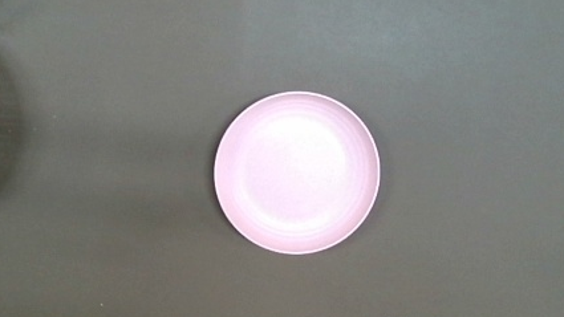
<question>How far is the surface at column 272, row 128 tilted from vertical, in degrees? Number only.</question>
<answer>86</answer>
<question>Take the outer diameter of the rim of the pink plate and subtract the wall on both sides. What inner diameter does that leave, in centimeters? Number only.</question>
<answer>17.9</answer>
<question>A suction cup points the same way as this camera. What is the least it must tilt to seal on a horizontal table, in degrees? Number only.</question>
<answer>10</answer>
